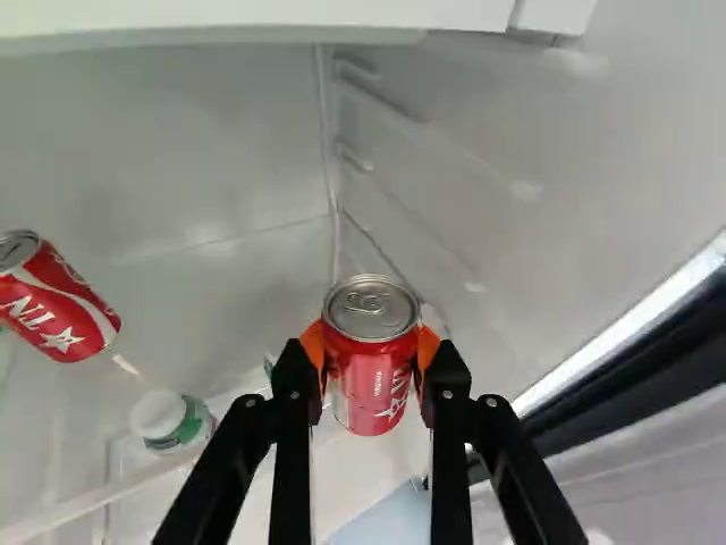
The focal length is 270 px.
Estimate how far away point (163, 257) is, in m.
0.35
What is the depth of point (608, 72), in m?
0.11
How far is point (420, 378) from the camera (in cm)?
14.5
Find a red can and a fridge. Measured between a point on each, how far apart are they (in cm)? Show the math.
Red can: at (369, 311), depth ≈ 14.5 cm
Fridge: at (511, 158), depth ≈ 16.2 cm
Difference across the image ≈ 12.4 cm
Depth difference = 16.2 − 14.5 = 1.7 cm
Distance = √(difference across the image² + depth difference²) = √(12.4² + 1.7²) = 12.5 cm
